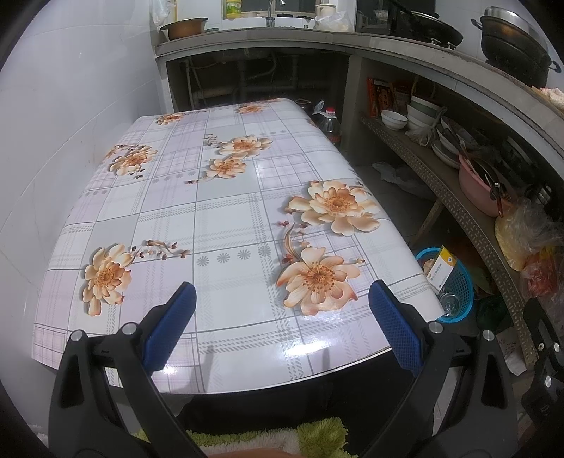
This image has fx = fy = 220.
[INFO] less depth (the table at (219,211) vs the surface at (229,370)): the surface at (229,370)
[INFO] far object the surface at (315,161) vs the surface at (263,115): the surface at (263,115)
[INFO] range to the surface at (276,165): 378 mm
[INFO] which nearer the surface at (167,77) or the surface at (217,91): the surface at (167,77)
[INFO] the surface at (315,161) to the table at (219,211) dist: 199 mm
